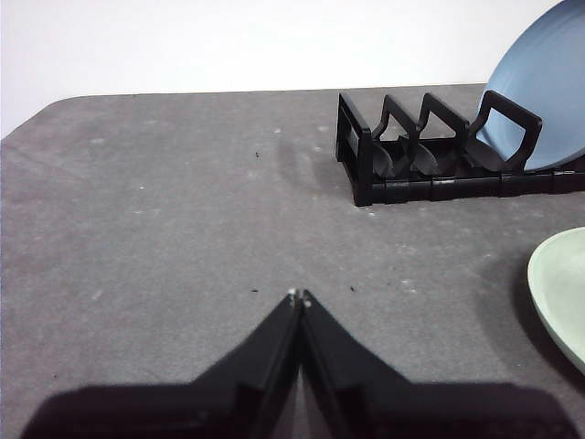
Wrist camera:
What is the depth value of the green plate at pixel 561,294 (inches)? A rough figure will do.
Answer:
12 inches, roughly.
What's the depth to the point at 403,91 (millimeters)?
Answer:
743 millimeters, roughly.
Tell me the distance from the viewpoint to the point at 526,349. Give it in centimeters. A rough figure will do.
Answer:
Depth: 26 centimeters.
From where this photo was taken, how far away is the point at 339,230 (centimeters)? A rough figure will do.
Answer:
The depth is 37 centimeters.
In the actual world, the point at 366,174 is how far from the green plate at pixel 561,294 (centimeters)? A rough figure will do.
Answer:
Around 18 centimeters, point to point.
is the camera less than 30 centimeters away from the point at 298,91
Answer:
no
